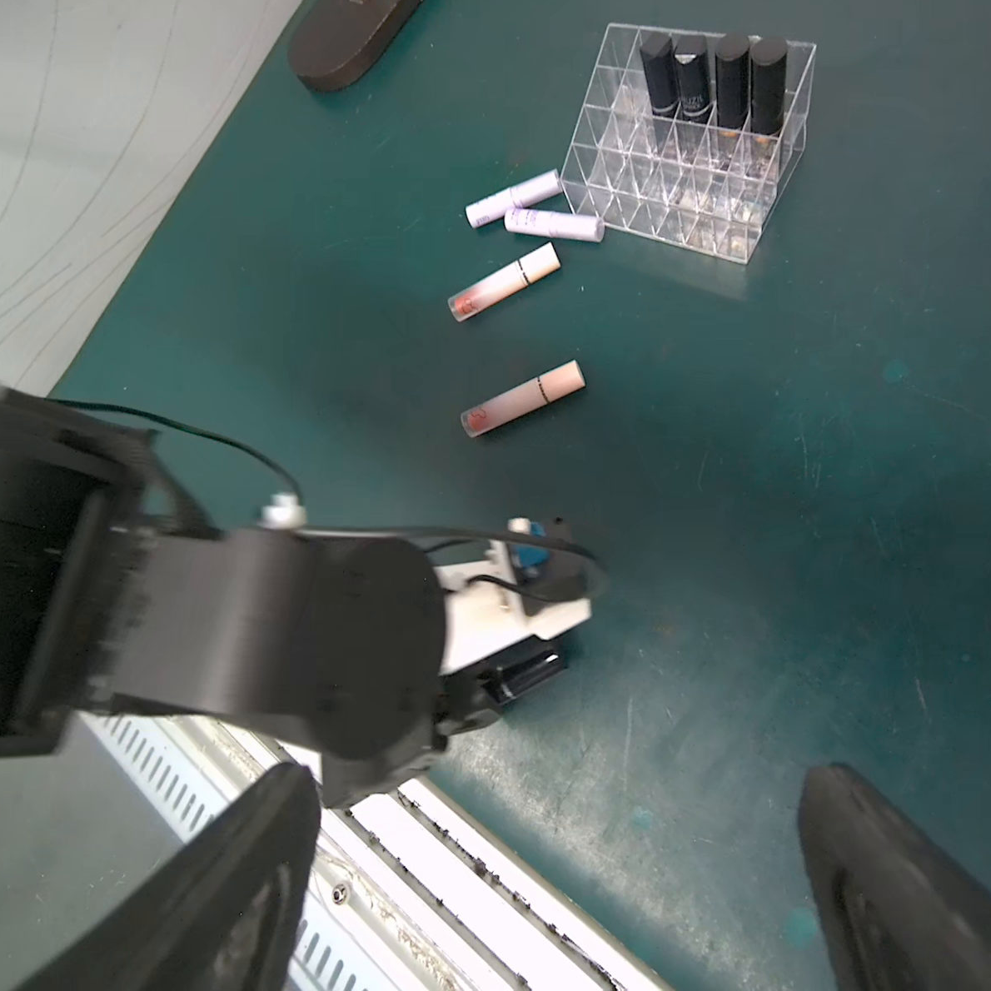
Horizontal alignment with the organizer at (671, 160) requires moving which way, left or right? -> right
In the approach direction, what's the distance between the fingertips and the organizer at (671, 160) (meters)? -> 0.39 m
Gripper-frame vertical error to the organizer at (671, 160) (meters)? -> 0.10 m up
